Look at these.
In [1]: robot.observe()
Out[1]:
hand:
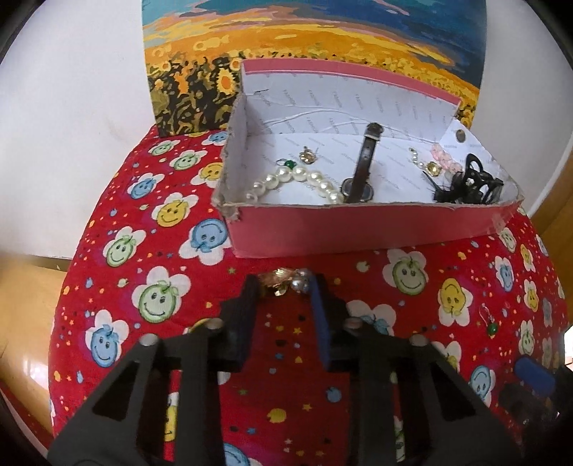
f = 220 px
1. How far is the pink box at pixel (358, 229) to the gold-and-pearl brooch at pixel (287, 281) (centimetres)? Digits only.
5.0
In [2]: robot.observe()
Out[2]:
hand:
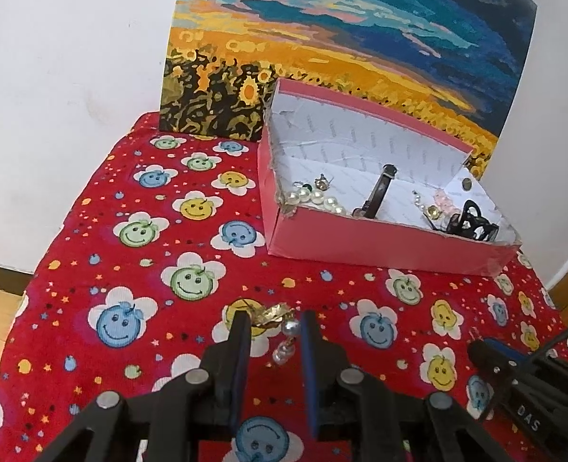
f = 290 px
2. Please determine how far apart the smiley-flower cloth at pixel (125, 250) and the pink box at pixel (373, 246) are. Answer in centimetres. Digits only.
17.6
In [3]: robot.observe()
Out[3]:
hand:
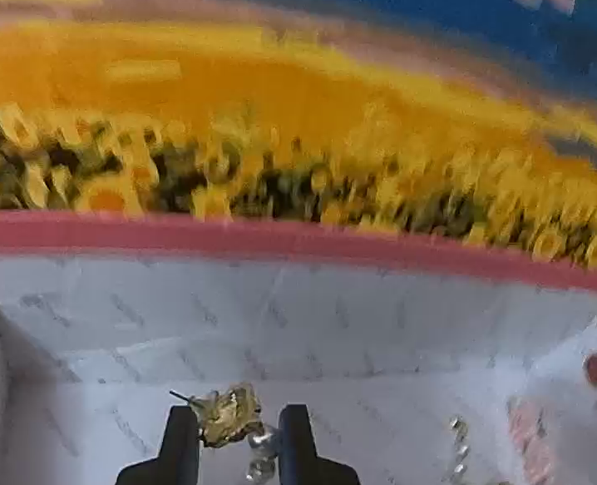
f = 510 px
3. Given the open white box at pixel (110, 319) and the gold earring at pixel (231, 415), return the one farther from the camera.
open white box
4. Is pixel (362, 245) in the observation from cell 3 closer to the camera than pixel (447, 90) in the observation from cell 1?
Yes
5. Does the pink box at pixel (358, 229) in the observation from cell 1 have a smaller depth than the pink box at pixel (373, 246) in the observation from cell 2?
Yes
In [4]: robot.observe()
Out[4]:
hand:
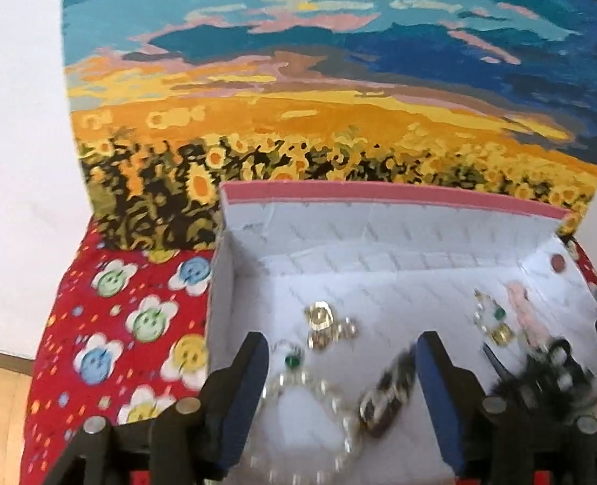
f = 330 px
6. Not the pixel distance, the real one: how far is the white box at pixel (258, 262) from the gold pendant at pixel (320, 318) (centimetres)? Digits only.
6.3
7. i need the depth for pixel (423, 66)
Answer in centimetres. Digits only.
18.7
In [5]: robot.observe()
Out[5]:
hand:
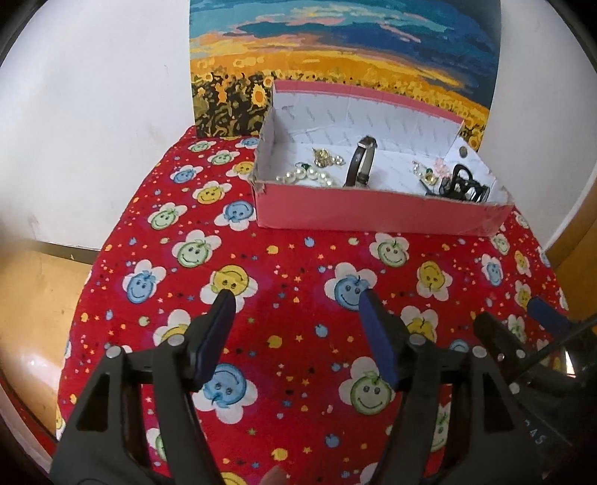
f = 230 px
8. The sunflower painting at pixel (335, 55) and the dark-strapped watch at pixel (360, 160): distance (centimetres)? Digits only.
19.1
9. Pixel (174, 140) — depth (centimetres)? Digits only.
36.8
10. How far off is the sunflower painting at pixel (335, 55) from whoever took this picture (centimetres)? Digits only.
23.2
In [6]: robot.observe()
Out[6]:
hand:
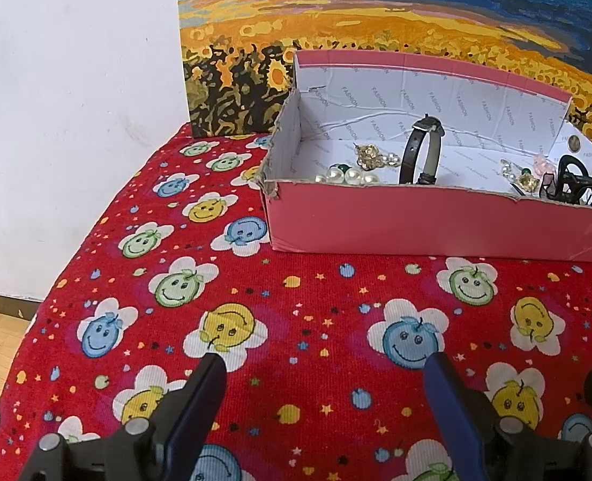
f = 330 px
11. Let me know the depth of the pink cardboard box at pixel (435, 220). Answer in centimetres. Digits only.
16.0
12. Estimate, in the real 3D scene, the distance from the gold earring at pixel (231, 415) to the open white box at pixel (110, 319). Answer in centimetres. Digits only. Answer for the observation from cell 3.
6.5
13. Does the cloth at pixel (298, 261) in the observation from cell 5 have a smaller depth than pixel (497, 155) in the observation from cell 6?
Yes
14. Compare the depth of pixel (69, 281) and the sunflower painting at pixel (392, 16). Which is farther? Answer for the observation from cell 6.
sunflower painting at pixel (392, 16)
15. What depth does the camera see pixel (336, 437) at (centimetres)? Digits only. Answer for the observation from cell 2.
6.2
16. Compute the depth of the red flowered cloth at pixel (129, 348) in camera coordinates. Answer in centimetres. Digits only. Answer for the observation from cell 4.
20.5
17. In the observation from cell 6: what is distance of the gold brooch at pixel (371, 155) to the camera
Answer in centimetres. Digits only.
26.3
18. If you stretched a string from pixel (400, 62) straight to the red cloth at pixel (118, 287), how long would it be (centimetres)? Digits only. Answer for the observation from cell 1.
37.2
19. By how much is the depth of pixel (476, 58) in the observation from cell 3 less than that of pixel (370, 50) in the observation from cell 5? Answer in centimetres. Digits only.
4.3
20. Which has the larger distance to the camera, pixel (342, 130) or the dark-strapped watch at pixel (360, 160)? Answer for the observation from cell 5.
pixel (342, 130)
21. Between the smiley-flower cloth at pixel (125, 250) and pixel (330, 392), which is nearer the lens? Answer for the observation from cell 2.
pixel (330, 392)
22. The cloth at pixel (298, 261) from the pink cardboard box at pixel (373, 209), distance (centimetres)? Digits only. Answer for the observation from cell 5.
7.0
